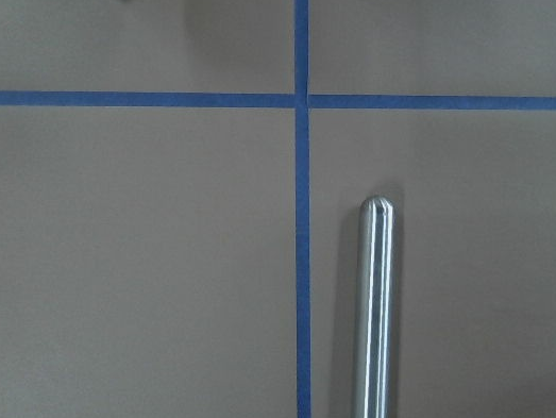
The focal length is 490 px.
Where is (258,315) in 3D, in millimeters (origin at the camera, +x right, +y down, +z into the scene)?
(-13, 74, 348)

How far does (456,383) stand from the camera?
35.7 centimetres

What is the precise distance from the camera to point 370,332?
34.3 centimetres

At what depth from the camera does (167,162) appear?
1.118 feet

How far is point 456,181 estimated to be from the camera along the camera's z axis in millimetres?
352

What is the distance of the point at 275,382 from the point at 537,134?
0.260 m

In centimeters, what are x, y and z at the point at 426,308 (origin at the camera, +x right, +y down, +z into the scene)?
(10.7, 7.2, 35.5)

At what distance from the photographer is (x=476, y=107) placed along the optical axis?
351mm

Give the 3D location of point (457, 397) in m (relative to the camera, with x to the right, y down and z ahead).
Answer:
(0.130, 0.137, 0.358)

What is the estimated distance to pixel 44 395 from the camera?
0.342 meters

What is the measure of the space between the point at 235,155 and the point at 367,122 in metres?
0.096

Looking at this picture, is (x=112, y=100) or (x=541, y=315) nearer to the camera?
(x=112, y=100)

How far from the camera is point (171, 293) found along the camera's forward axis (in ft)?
1.129

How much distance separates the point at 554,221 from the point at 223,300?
0.247 metres

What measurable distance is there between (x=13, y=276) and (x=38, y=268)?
0.017 metres

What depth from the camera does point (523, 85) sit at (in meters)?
0.352

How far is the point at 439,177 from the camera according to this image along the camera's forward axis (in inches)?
13.84

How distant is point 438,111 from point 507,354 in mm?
185

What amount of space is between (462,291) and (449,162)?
0.310ft
